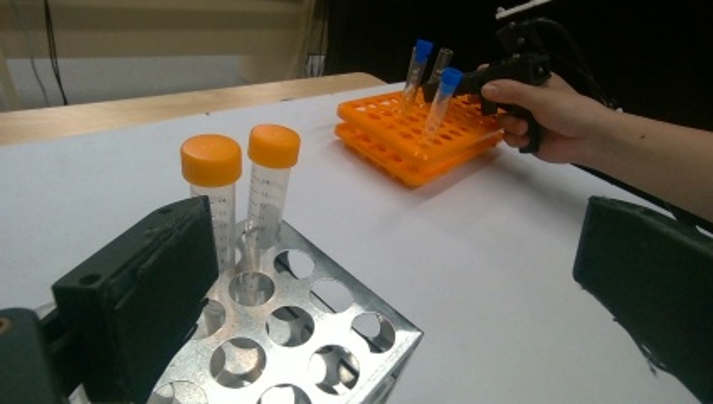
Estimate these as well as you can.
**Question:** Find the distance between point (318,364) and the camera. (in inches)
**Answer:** 5.2in.

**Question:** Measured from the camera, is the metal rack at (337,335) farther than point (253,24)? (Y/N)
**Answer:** N.

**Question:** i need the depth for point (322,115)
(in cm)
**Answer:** 48.2cm.

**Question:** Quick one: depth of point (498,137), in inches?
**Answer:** 18.9in.

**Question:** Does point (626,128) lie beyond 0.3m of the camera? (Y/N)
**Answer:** Y.

